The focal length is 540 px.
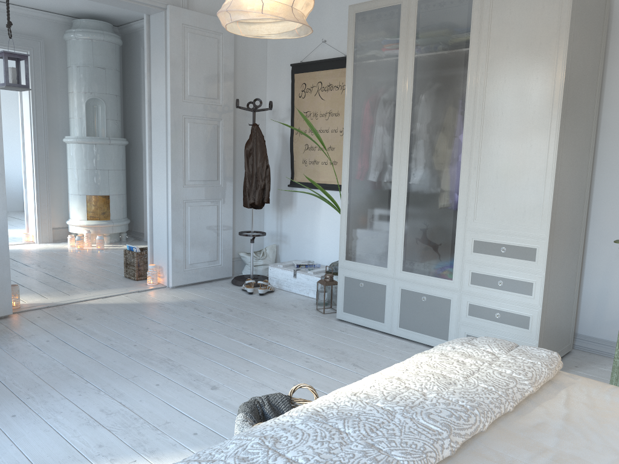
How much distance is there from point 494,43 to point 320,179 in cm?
219

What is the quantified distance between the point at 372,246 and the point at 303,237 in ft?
3.81

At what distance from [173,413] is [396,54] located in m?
5.51

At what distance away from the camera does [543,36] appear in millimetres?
2758

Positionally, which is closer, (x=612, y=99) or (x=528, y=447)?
(x=528, y=447)

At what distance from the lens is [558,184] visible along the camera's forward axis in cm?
285

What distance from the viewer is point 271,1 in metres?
1.72

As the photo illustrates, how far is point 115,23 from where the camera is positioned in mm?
6916

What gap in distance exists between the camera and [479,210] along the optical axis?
3081mm

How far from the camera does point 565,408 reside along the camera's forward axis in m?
1.35

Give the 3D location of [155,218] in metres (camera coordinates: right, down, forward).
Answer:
(-1.37, -0.21, 4.76)

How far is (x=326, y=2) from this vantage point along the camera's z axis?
4.65 meters

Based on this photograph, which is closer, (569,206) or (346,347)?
(569,206)

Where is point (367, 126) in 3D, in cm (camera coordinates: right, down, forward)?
(71, -142, 659)

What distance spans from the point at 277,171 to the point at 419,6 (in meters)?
3.14

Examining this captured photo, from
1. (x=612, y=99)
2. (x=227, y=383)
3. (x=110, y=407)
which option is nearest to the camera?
(x=110, y=407)

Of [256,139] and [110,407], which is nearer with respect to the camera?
[110,407]

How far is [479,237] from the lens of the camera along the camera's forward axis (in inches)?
122

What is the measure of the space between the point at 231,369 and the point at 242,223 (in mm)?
2488

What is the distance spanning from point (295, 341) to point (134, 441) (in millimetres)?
1402

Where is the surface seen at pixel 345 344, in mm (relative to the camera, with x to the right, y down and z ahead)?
(228, 651, 3392)

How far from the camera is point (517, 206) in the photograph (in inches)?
115

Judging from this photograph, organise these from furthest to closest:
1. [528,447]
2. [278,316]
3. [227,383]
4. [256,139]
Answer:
1. [256,139]
2. [278,316]
3. [227,383]
4. [528,447]
